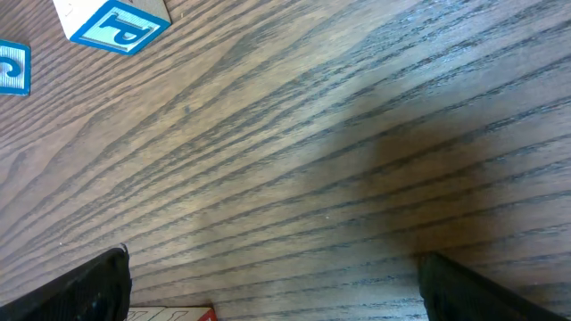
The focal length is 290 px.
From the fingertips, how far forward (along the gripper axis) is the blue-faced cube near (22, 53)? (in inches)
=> approximately 4.3 in
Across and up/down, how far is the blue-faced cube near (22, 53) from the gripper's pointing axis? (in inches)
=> 6.2 in to the left; 2.3 in up
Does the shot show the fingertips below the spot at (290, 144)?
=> yes
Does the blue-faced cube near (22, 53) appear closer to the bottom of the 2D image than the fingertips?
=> no
